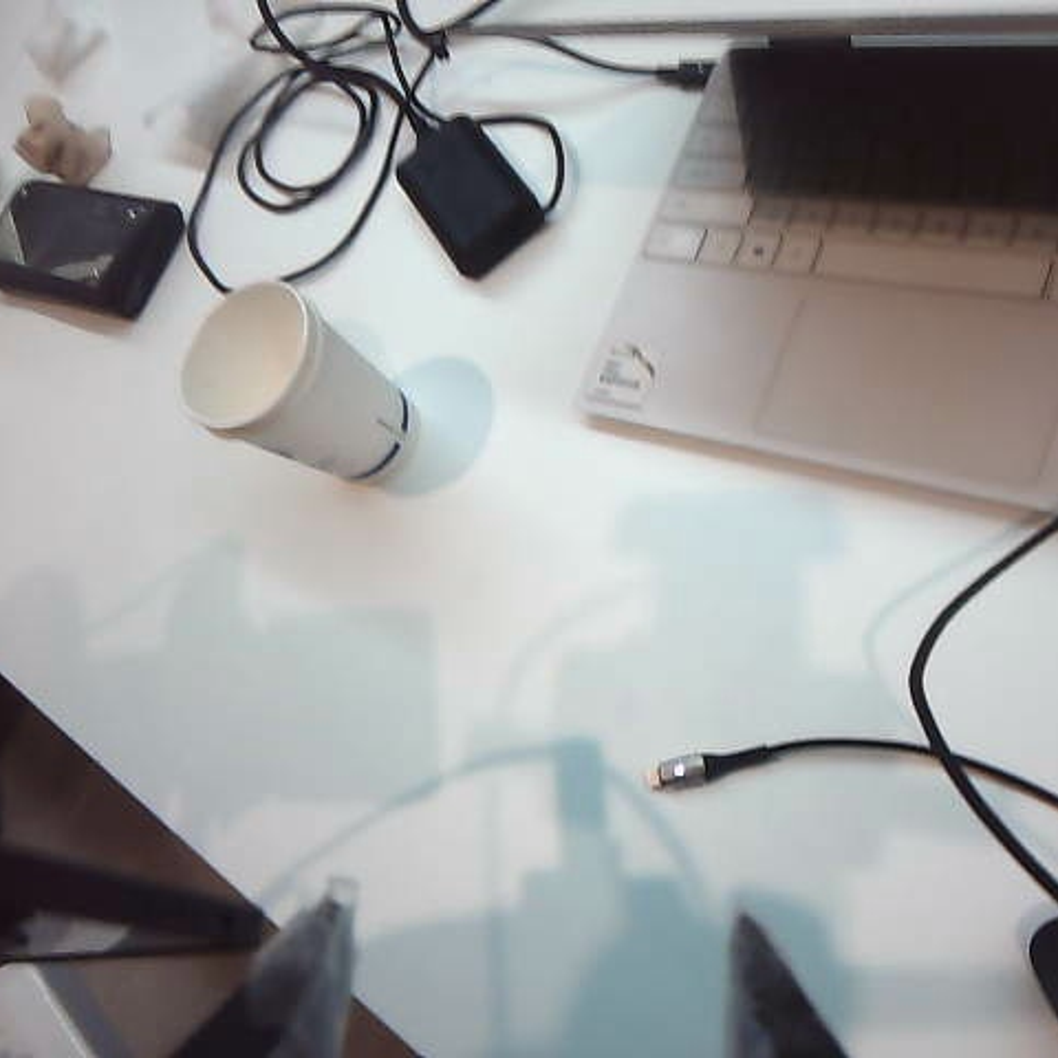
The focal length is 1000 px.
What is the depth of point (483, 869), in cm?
41.0
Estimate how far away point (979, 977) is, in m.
0.323
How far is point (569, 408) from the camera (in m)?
0.472
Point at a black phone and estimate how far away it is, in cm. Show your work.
Position in the image: (89, 247)
Opposite edges: (66, 301), (91, 189)
Apparent size = √((91 - 66)² + (301 - 189)²) = 115 px
True size ≈ 8.1 cm
Depth = focal length · true size / apparent size = 1000 · 8.1 / 115 = 70.4 cm
